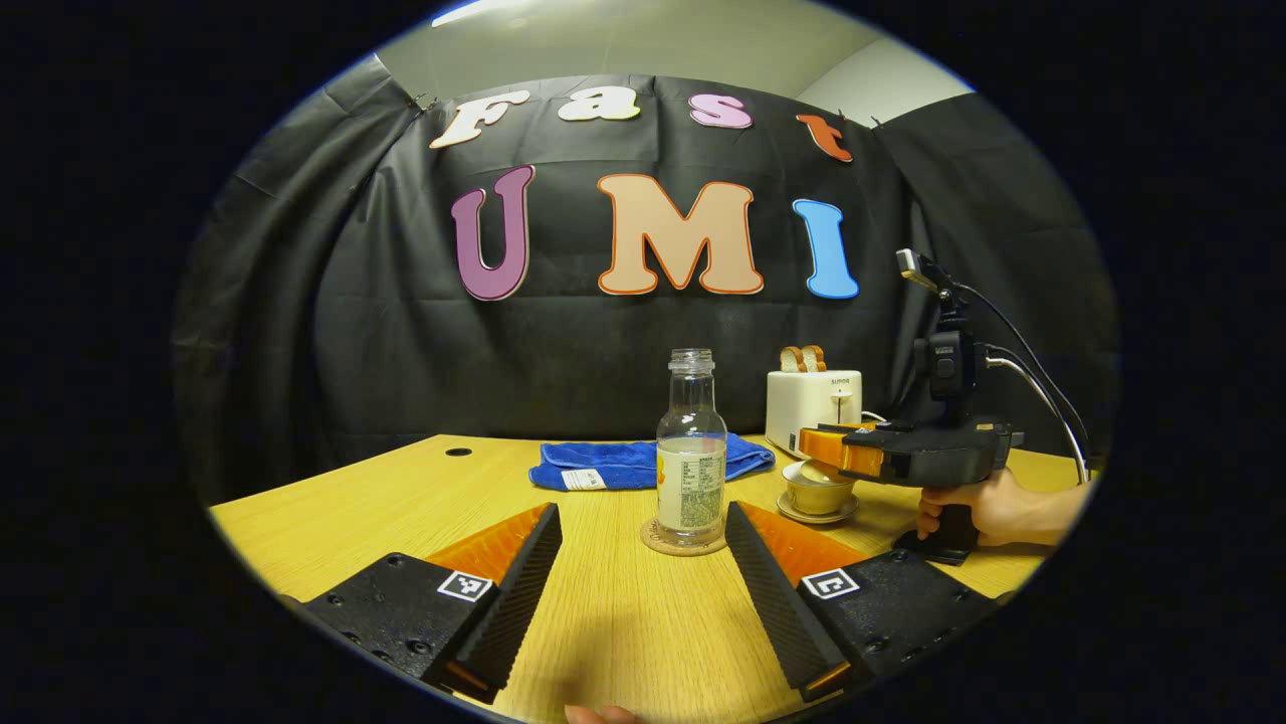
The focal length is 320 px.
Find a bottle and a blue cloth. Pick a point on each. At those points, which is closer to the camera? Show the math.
Bottle: at (689, 430), depth ≈ 23.9 cm
Blue cloth: at (623, 461), depth ≈ 49.3 cm
Depths: 23.9 < 49.3
Closer: bottle
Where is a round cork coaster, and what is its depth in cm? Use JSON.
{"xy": [649, 534], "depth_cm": 27.8}
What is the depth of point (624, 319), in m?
0.63
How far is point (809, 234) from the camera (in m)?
0.63
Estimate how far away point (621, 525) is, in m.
0.31
